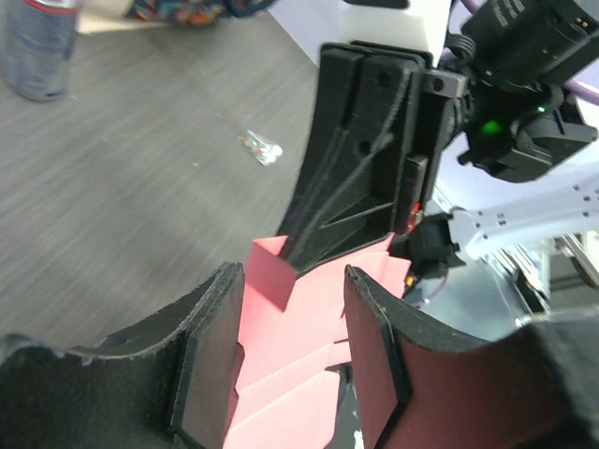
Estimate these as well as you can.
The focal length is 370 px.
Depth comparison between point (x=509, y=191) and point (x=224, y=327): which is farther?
point (x=509, y=191)
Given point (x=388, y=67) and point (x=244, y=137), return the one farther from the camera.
point (x=244, y=137)
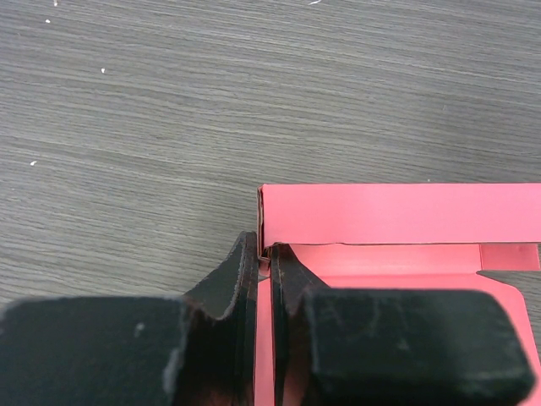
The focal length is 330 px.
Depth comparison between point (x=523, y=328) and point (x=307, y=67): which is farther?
point (x=307, y=67)
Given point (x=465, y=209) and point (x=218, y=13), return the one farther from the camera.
point (x=218, y=13)
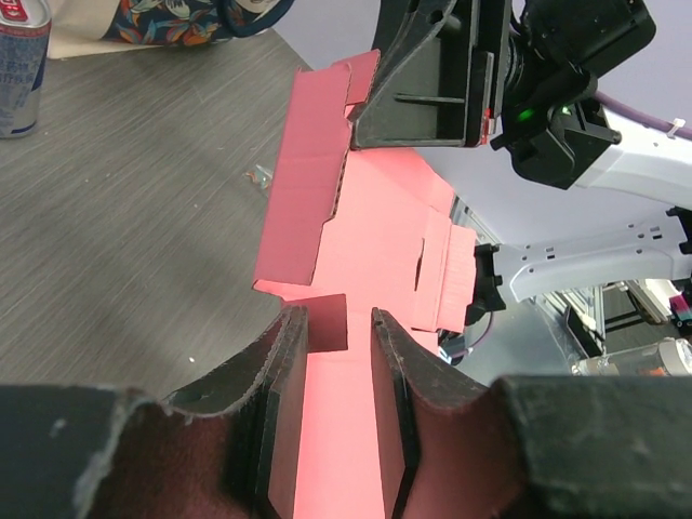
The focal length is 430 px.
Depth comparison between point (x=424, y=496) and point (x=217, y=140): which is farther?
point (x=217, y=140)
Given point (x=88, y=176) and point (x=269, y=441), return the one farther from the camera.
point (x=88, y=176)
